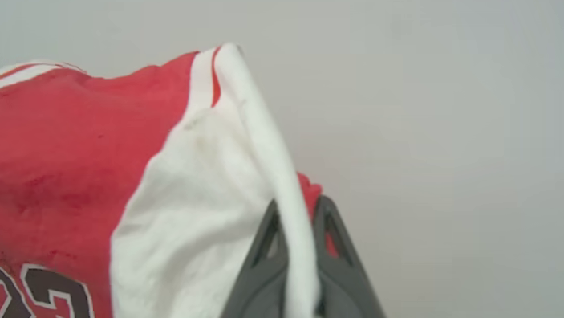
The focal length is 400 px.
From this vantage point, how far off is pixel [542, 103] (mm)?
Around 341 mm
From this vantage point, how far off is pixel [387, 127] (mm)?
Around 374 mm
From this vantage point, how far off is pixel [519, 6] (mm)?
Around 322 mm
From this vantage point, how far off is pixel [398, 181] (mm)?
Around 389 mm
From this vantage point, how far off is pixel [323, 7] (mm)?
Around 353 mm
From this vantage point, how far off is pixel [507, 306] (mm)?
Around 411 mm
